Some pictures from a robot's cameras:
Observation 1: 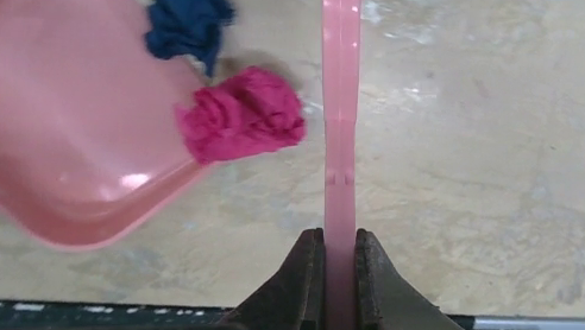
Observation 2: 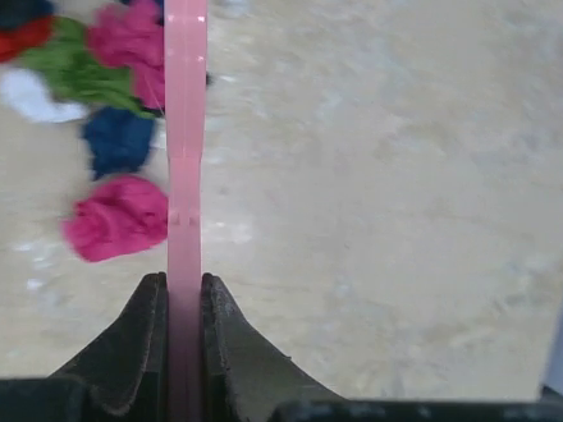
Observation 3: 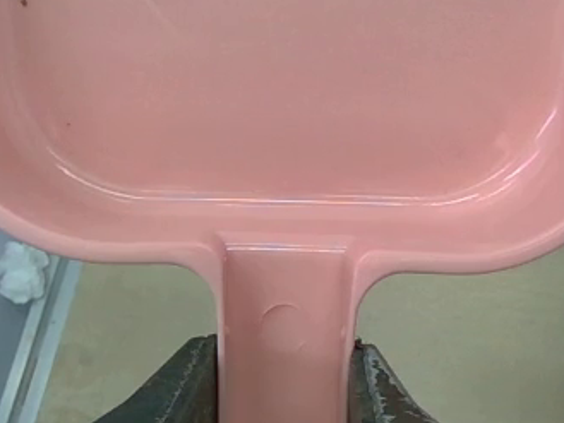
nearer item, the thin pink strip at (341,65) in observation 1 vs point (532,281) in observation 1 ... thin pink strip at (341,65) in observation 1
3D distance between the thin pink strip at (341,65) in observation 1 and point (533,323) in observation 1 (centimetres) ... 38
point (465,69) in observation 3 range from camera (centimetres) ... 16
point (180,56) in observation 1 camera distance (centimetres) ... 30
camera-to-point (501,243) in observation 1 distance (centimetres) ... 38
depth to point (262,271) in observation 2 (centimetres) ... 41
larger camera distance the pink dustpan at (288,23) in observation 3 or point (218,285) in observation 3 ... pink dustpan at (288,23) in observation 3
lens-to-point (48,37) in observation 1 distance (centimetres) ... 30
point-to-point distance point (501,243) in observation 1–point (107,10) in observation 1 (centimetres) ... 31
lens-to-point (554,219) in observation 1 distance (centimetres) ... 37
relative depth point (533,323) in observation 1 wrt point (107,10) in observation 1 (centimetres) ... 12
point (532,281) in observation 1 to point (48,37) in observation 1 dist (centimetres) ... 38
